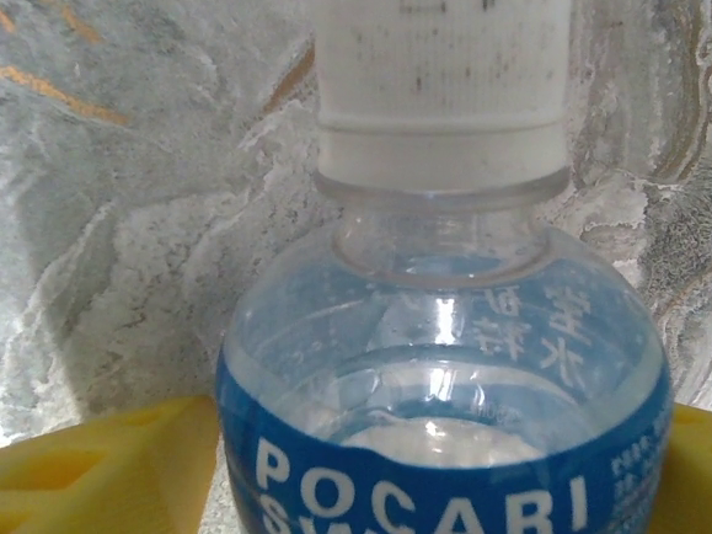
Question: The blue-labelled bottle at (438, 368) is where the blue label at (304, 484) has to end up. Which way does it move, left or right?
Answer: right

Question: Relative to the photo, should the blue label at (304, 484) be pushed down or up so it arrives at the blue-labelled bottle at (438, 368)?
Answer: up

